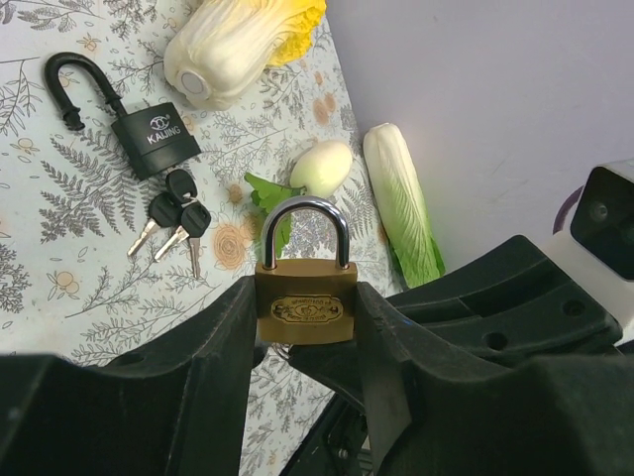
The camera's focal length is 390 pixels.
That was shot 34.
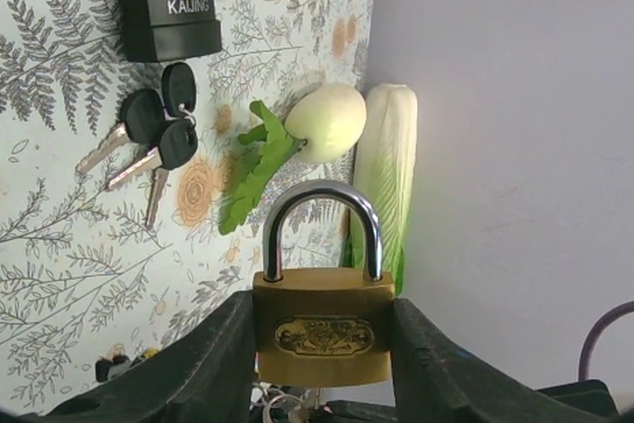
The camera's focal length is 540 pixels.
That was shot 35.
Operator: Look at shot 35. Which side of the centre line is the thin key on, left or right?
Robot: left
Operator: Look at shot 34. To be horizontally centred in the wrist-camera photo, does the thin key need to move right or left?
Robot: right
